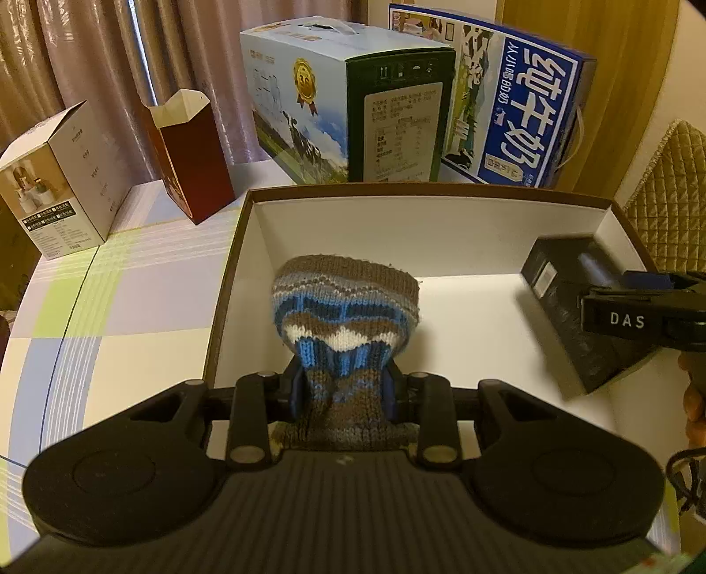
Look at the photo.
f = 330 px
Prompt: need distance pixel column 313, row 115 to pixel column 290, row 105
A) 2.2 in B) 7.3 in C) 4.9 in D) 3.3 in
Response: A

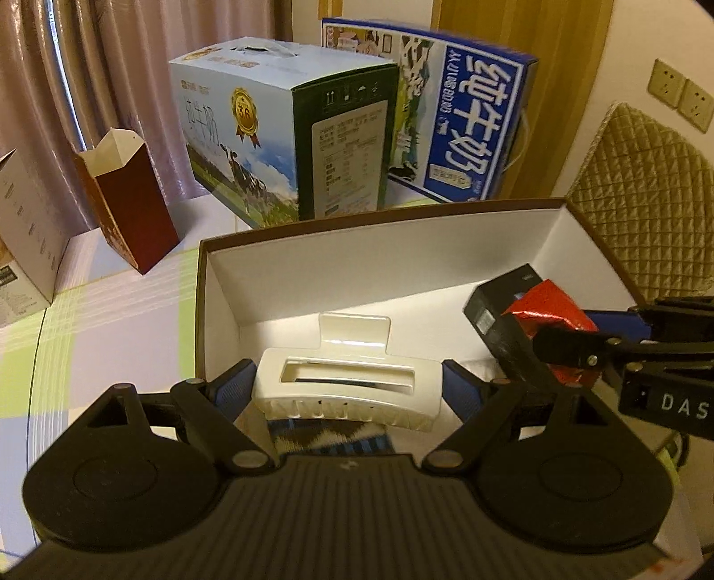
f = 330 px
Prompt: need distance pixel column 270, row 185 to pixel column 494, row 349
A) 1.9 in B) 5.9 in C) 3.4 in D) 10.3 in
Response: D

